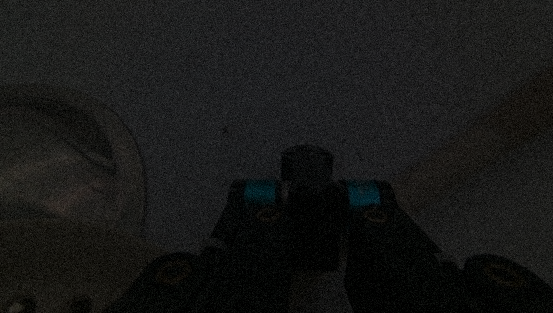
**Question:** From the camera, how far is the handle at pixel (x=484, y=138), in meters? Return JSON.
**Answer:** {"value_m": 0.123}

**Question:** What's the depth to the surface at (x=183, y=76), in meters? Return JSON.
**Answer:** {"value_m": 0.145}

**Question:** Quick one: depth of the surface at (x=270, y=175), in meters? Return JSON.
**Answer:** {"value_m": 0.116}

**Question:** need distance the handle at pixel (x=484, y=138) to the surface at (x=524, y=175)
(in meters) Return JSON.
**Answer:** {"value_m": 0.020}

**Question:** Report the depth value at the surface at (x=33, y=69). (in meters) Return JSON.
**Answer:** {"value_m": 0.150}

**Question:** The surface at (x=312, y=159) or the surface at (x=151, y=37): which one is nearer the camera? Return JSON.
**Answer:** {"value": "surface at (x=312, y=159)"}

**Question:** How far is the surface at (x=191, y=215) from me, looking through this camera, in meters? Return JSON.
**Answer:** {"value_m": 0.109}

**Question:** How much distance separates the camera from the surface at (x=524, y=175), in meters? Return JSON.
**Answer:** {"value_m": 0.114}

